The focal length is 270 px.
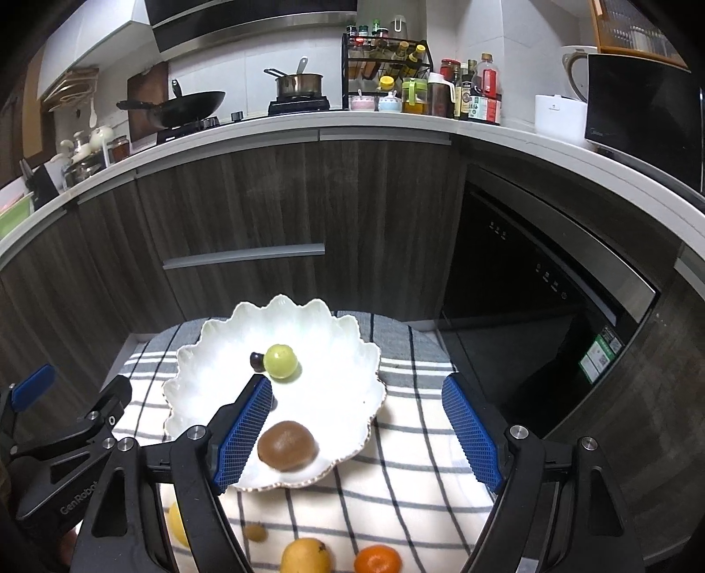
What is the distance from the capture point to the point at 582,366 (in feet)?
1.000

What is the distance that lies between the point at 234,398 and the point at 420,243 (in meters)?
0.688

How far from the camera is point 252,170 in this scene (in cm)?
63.6

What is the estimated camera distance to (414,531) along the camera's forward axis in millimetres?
209

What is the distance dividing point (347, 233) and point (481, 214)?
0.383 metres

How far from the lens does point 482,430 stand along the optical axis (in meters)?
0.073

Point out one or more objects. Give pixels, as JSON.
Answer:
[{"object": "orange", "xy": [377, 559]}]

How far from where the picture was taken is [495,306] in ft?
1.961

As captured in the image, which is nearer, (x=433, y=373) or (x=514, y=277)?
(x=433, y=373)

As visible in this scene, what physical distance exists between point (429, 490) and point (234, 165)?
0.808 metres

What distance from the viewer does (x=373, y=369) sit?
0.322m

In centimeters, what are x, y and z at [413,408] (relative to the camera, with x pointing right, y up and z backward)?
(7.6, -13.9, -33.9)

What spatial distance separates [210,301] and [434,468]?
0.904 meters

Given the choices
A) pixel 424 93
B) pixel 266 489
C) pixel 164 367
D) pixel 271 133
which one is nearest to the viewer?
pixel 266 489

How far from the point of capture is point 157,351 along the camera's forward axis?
403 mm

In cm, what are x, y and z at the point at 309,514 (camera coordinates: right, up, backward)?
(-5.1, -23.1, -23.0)

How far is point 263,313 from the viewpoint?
0.405 m

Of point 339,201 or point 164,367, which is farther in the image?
point 339,201
